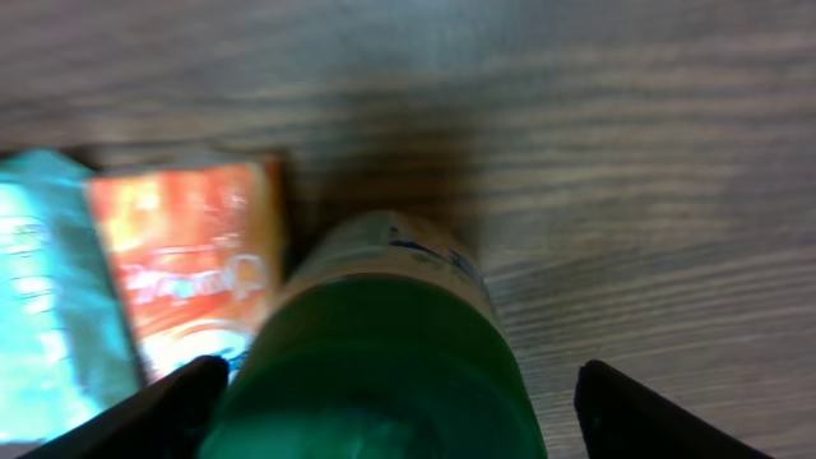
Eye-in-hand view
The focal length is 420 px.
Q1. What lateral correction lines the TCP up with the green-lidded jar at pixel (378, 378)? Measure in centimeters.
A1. 0.4 left

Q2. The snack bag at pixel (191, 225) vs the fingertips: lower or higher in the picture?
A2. Higher.

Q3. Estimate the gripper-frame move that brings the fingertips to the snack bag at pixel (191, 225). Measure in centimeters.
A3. 6.3 left, 2.1 up, 3.9 forward

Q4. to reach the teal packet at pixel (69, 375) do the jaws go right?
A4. Nope.

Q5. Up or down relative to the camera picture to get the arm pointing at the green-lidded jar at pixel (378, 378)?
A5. up

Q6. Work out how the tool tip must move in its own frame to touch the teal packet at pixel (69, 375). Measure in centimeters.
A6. 11.6 left, 3.4 down, 3.5 forward

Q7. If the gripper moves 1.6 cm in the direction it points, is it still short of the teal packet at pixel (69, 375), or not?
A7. Yep.

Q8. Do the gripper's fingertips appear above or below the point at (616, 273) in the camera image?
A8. Below.

